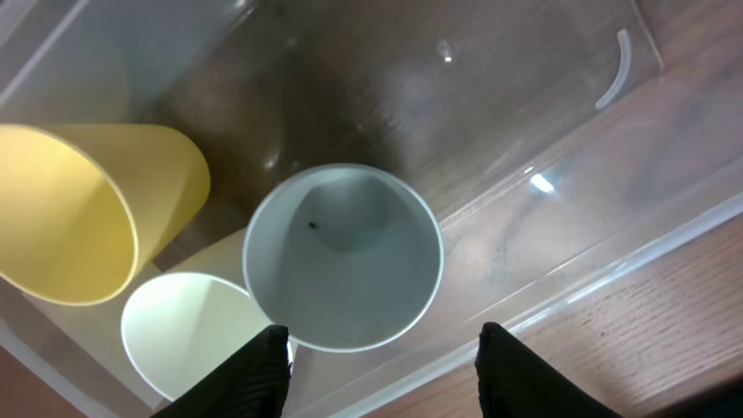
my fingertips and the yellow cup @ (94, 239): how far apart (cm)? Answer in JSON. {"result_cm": 15}
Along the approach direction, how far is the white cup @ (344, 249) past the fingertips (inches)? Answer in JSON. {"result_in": 5}
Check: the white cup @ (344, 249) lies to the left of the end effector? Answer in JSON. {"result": true}
